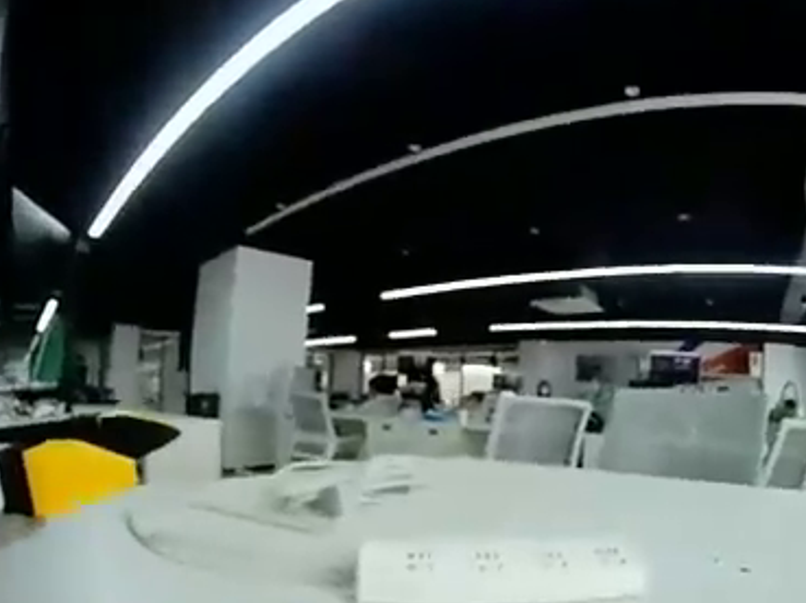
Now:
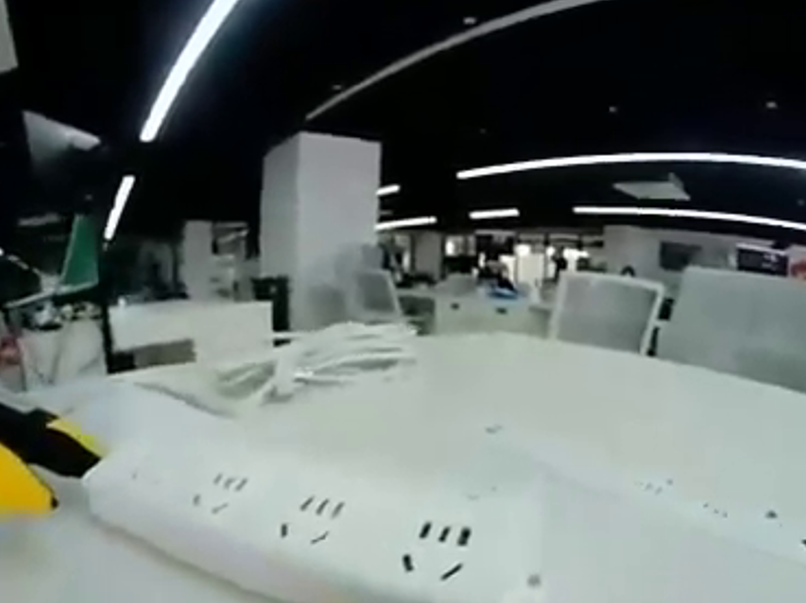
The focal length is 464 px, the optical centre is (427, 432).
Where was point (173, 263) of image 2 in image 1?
[100, 367]
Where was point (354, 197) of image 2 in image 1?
[285, 315]
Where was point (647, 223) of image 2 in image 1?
[561, 337]
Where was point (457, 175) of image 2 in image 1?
[381, 296]
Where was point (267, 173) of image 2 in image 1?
[202, 285]
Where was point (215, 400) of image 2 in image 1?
[284, 519]
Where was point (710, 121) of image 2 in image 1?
[625, 236]
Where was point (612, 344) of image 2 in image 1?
[546, 459]
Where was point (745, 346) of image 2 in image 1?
[670, 450]
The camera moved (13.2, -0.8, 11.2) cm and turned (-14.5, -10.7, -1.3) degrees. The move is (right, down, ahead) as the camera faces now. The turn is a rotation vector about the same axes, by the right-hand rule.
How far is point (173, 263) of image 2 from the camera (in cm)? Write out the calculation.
Match in image 1: (100, 367)
Lens distortion: too large to triangulate
Depth by eye ≈ 446.0 cm
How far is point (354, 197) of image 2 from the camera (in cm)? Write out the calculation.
Match in image 1: (285, 315)
Lens distortion: too large to triangulate
Depth by eye ≈ 429.2 cm
